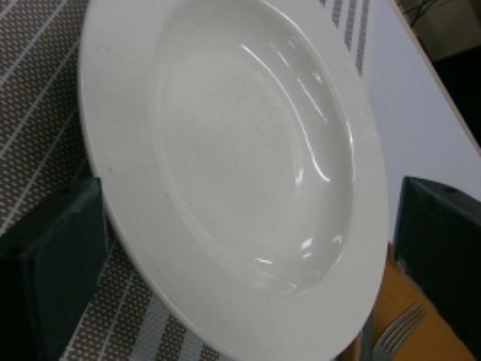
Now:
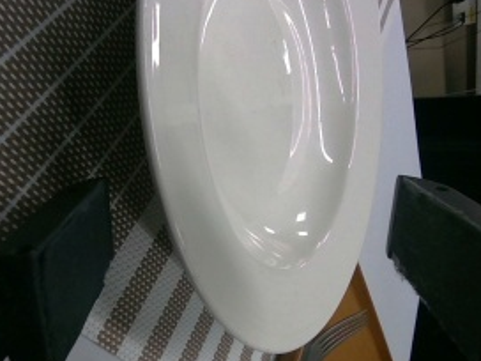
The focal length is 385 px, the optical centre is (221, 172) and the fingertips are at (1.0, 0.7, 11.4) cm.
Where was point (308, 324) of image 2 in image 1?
[334, 337]
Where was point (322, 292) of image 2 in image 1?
[345, 305]
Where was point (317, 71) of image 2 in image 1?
[292, 101]
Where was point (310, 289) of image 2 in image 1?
[329, 305]
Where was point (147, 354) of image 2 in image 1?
out of view
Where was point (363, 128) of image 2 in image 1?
[357, 141]
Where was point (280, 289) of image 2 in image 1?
[294, 312]
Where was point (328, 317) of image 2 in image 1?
[356, 326]
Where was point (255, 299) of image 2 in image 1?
[265, 329]
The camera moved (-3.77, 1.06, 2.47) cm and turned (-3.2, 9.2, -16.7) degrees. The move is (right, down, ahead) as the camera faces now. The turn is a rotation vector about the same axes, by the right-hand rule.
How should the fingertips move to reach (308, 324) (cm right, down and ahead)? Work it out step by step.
Same point in image 1: (334, 337)
Lens distortion: small
With the camera's turn undone = (334, 337) rotated by (3.2, -9.2, 16.7) degrees = (222, 324)
Disparity in x = 222 - 308 = -86 px
Pixels from centre = 222 - 221 = 1 px
Depth = (focal length × move right - pixels from centre × move ahead) / disparity = (385 × (-3.77) - 1 × 2.47) / (-86) = (-1451.45 - 2.47) / (-86) = -1453.92 / (-86) = 16.9 cm
Right of the camera = (x - centre x) × depth / focal length = (308 - 221) × 16.9 / 385 = 3.8 cm
Down from the camera = (y - centre y) × depth / focal length = (324 - 172) × 16.9 / 385 = 6.7 cm
From the fingertips = (right, down, depth) - fingertips = (3.8, 6.7, 16.9) - (1.0, 0.7, 11.4) = (2.8, 6.0, 5.5) cm
If I closed now, would that point be between the fingertips? no
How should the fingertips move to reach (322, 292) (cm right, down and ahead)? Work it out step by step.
Same point in image 1: (345, 305)
Lens distortion: small
With the camera's turn undone = (345, 305) rotated by (3.2, -9.2, 16.7) degrees = (241, 298)
Disparity in x = 241 - 322 = -81 px
Pixels from centre = 241 - 221 = 20 px
Depth = (focal length × move right - pixels from centre × move ahead) / disparity = (385 × (-3.77) - 20 × 2.47) / (-81) = (-1451.45 - 49.4) / (-81) = -1500.85 / (-81) = 18.5 cm
Right of the camera = (x - centre x) × depth / focal length = (322 - 221) × 18.5 / 385 = 4.9 cm
Down from the camera = (y - centre y) × depth / focal length = (292 - 172) × 18.5 / 385 = 5.8 cm
From the fingertips = (right, down, depth) - fingertips = (4.9, 5.8, 18.5) - (1.0, 0.7, 11.4) = (3.9, 5.1, 7.1) cm
If I closed now, would that point be between the fingertips? no
